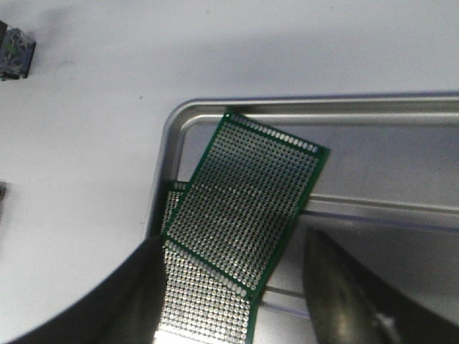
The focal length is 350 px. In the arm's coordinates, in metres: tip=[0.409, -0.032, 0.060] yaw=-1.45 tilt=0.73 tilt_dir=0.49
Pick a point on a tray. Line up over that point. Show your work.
Tray: pixel (430, 107)
Where the gripper would land: (273, 265)
Error right in the image: about 0.077 m
Error up in the image: about 0.066 m
Image right, in the arm's axes = (cos(yaw), sin(yaw)) = (cos(-1.45), sin(-1.45)) = (0.121, -0.993)
Image up, in the arm's axes = (-sin(yaw), cos(yaw)) = (0.993, 0.121)
Move = error right * image right + error up * image up = 0.077 * (0.121, -0.993) + 0.066 * (0.993, 0.121) = (0.075, -0.068) m
Goal = tip + move = (0.409, -0.032) + (0.075, -0.068) = (0.484, -0.100) m
Distance to move = sqrt(0.075^2 + (-0.068)^2) = 0.101 m
Lined up to begin with (within 0.02 m)? 0.101 >= 0.02, so no
